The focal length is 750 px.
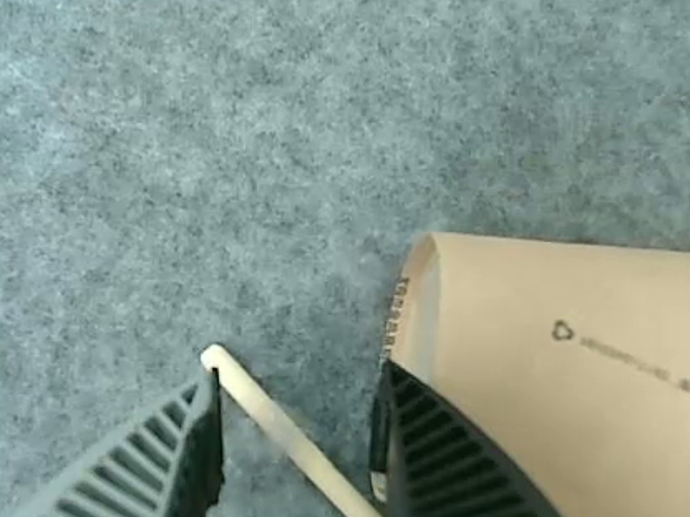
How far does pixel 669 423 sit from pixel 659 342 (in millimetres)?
13

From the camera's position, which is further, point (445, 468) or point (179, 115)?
point (179, 115)

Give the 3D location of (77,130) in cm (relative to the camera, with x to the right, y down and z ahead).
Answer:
(-5.6, -2.7, 15.6)

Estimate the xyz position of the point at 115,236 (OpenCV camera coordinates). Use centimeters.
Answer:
(-4.8, -0.5, 15.5)

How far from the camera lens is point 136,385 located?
0.501 ft

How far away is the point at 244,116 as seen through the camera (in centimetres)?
16.5

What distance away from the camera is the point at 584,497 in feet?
0.389

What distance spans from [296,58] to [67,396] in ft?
0.288

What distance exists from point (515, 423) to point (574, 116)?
92 millimetres

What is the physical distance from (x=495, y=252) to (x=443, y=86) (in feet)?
0.195

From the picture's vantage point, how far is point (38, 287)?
15.1cm

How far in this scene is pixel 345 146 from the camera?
6.66 inches

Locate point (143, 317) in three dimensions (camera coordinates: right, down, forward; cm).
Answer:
(-4.2, 1.2, 15.5)

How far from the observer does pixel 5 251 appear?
15.0 centimetres

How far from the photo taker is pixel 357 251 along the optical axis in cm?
16.7

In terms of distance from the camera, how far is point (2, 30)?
0.155m

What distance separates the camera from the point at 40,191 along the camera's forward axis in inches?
6.03

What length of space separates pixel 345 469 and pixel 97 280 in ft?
0.218

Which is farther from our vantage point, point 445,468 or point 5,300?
point 5,300

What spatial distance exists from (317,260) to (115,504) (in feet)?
0.271

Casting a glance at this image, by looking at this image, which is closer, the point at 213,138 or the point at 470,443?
the point at 470,443
